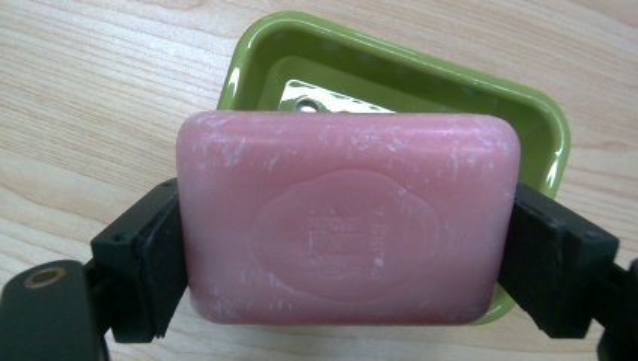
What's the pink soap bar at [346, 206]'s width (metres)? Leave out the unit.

0.046

